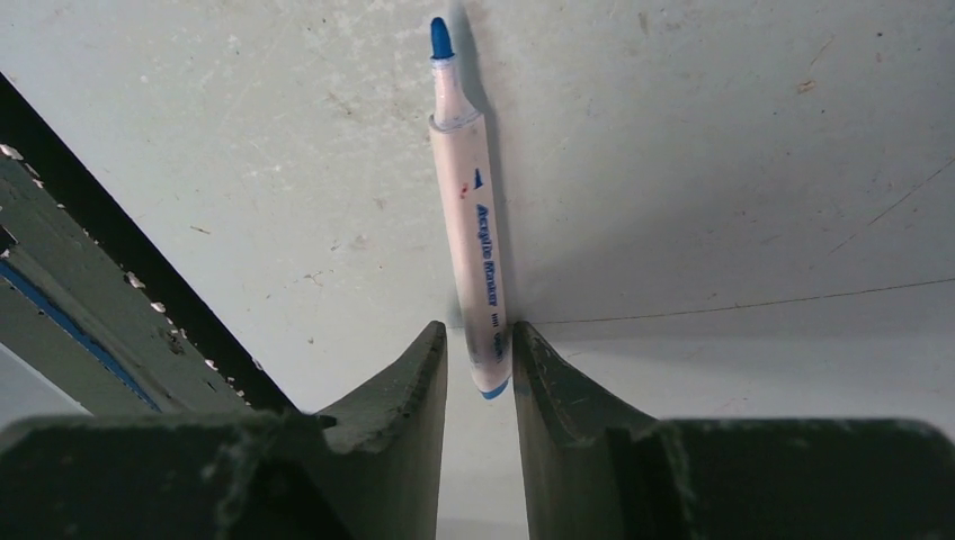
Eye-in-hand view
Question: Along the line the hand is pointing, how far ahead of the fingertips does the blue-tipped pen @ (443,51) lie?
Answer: 1.4 cm

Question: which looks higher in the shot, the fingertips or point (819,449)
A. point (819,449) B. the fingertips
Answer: B. the fingertips

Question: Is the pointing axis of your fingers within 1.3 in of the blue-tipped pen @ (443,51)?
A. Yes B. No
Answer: B. No

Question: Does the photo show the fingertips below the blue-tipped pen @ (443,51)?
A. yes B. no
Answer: A. yes

